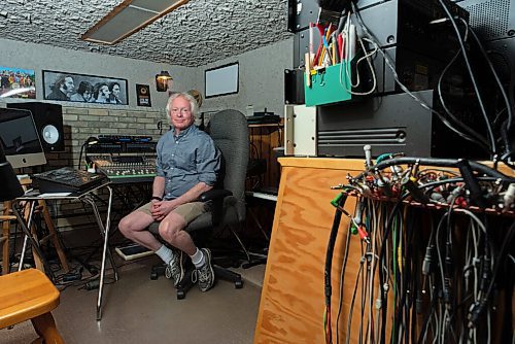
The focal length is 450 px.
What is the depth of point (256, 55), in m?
4.394
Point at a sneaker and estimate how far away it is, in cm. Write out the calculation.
Position in the image: (205, 272)
Edge pixels: (205, 290), (207, 248)
Size in pixels = sqrt((207 - 205)**2 + (290 - 248)**2) = 42 px
Real size ~ 27.3 cm
Distance from the camera = focal length * real size / size in pixels = 450 * 27.3 / 42 = 292.5 cm
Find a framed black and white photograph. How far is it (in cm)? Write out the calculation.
Position in the image: (84, 89)
Edge pixels: (43, 83), (128, 94)
Size in pixels = sqrt((128 - 43)**2 + (94 - 83)**2) = 86 px
Real size ~ 84.7 cm
Distance from the camera = focal length * real size / size in pixels = 450 * 84.7 / 86 = 443.2 cm
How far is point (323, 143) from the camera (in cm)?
175.6
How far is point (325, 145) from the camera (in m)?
1.753
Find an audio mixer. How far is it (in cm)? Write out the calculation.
Position in the image: (126, 167)
Edge pixels: (90, 163), (155, 170)
Size in pixels = sqrt((155 - 90)**2 + (170 - 163)**2) = 65 px
Real size ~ 48.7 cm
Distance from the camera = focal length * real size / size in pixels = 450 * 48.7 / 65 = 337.2 cm
